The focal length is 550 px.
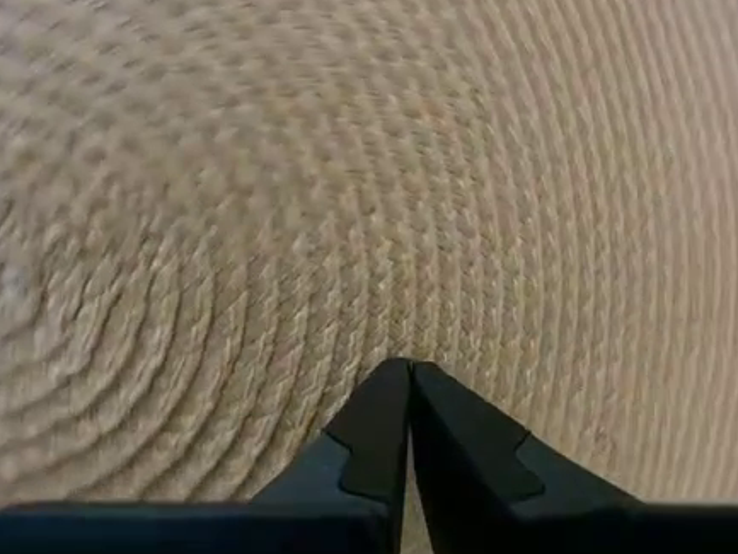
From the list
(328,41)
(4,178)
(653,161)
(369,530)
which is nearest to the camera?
(369,530)

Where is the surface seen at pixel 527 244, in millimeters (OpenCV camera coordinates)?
(33, -7, 117)

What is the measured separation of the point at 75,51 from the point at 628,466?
0.458 ft

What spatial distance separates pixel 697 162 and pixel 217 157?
0.115 m

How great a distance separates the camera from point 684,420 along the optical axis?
13.6 cm

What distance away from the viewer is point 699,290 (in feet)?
0.453

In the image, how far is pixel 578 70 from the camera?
0.404 feet

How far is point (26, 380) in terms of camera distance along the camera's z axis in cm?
8.2

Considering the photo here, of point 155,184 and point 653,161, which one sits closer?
point 155,184

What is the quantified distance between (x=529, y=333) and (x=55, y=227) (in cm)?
9.1

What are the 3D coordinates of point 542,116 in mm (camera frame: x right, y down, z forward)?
(37, -34, 120)

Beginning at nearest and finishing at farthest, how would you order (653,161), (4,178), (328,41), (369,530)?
1. (369,530)
2. (4,178)
3. (328,41)
4. (653,161)

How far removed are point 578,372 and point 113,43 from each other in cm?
11.0

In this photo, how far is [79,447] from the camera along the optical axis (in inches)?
3.31

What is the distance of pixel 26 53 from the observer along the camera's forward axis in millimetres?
80

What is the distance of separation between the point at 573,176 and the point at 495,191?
0.021m

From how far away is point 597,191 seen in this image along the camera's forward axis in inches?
4.92

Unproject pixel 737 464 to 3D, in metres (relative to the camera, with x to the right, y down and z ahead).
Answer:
(0.095, 0.048, 0.142)

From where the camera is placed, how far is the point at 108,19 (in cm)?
8.4

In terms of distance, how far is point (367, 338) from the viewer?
3.98 inches

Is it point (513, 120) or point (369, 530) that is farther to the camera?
point (513, 120)

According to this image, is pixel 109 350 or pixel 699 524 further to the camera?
pixel 109 350
